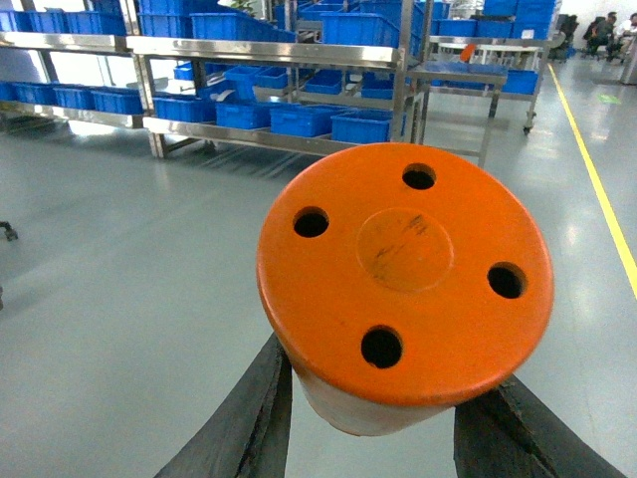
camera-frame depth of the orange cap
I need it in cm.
approx. 6.2 cm
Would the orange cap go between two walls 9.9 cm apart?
yes
